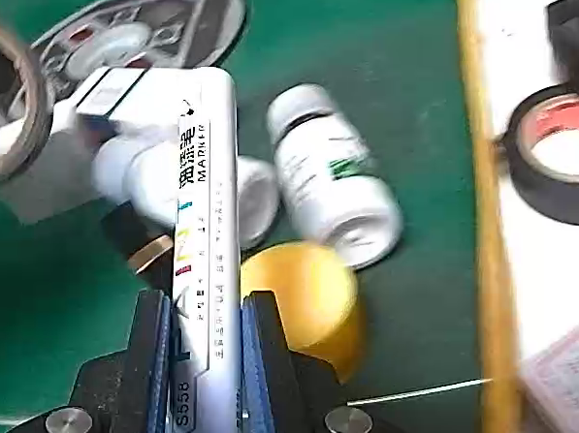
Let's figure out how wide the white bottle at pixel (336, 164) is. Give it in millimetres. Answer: My estimate is 36 mm.
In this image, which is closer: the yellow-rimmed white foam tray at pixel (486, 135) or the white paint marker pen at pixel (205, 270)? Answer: Looks like the white paint marker pen.
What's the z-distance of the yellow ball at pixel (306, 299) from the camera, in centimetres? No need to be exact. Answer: 17 cm or so.
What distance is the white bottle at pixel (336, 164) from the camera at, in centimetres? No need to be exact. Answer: Roughly 20 cm from the viewpoint.
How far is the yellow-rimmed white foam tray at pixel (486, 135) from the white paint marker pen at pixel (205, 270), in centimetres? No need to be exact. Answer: The distance is about 10 cm.
